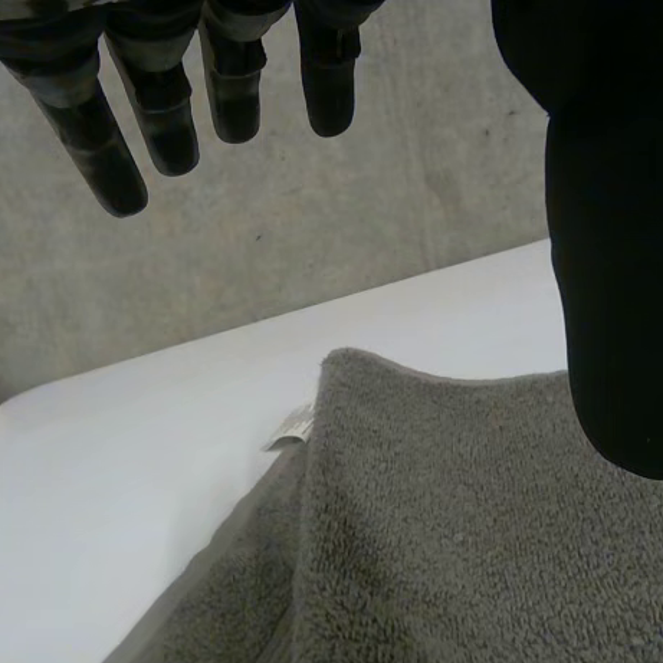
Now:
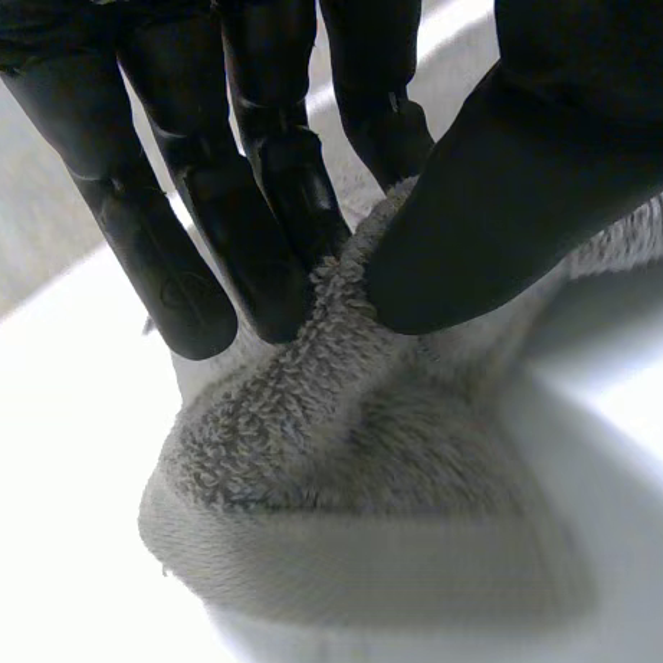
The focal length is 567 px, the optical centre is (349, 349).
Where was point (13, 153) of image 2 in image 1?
[126, 257]
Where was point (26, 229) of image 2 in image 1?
[111, 315]
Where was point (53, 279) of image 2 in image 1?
[115, 360]
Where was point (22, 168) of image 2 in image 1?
[127, 270]
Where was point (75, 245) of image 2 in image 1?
[143, 339]
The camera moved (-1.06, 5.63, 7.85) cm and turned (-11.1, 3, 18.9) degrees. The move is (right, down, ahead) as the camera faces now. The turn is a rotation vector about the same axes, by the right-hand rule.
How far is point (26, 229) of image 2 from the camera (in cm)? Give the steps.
Match in image 1: (111, 315)
Lens distortion: small
Corrected for the turn = (111, 315) rotated by (11.1, -3, -18.9) degrees = (55, 291)
Disparity in y = 291 - 229 = 62 px
Pixels from centre = 291 - 349 = -58 px
Depth = (focal length * move down - pixels from centre * move ahead) / disparity = (567 * 5.63 - (-58) * 7.85) / 62 = (3192.21 - (-455.3)) / 62 = 3647.51 / 62 = 58.8 cm
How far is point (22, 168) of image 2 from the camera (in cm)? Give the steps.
Match in image 1: (127, 270)
Lens distortion: small
Corrected for the turn = (127, 270) rotated by (11.1, -3, -18.9) degrees = (51, 240)
Disparity in y = 240 - 168 = 72 px
Pixels from centre = 240 - 349 = -109 px
Depth = (focal length * move down - pixels from centre * move ahead) / disparity = (567 * 5.63 - (-109) * 7.85) / 72 = (3192.21 - (-855.65)) / 72 = 4047.86 / 72 = 56.2 cm
